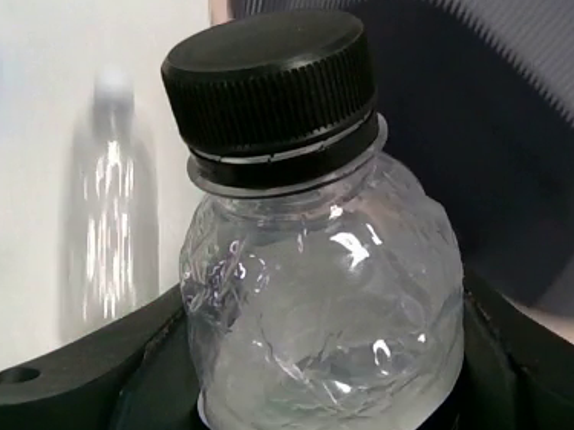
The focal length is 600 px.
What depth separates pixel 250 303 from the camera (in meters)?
0.098

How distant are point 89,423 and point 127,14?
1.896 ft

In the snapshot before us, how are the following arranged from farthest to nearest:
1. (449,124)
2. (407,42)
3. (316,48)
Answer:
(449,124), (407,42), (316,48)

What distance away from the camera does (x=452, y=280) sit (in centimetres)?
10.3

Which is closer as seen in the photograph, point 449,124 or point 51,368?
point 51,368

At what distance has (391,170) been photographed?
10.2 cm

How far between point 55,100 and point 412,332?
51.4 cm

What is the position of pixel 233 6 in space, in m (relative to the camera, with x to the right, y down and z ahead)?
(-0.023, -0.091, 0.264)

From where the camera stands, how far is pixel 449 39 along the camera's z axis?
1.412 feet

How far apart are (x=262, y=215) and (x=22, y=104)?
503mm

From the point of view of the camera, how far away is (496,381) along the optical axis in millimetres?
87

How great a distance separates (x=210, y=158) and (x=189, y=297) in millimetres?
31

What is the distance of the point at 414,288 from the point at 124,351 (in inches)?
1.78

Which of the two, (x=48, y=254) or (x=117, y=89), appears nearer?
(x=48, y=254)

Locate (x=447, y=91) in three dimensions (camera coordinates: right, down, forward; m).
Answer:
(0.128, -0.099, 0.463)

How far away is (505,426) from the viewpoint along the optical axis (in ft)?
0.266

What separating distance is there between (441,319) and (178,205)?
44.6 cm

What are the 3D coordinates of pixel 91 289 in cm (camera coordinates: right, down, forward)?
(-15.0, 5.8, 48.9)

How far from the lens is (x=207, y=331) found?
10.4cm

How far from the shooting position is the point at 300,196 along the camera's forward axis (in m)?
0.092

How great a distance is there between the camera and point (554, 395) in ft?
0.212

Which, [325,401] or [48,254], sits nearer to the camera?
[325,401]

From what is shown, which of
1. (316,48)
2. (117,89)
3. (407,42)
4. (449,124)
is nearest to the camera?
(316,48)
